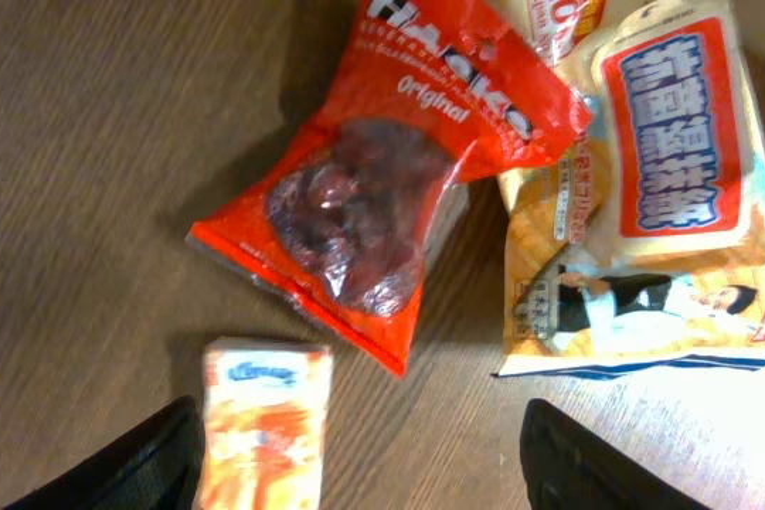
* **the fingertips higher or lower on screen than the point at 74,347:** lower
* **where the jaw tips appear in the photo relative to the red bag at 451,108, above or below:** below
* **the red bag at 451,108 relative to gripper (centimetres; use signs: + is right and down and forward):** (+3.7, -4.7, +12.7)
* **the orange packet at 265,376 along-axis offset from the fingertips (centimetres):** 8.7
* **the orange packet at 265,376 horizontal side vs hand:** left
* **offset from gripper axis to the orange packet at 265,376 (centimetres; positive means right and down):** (-4.1, +6.0)
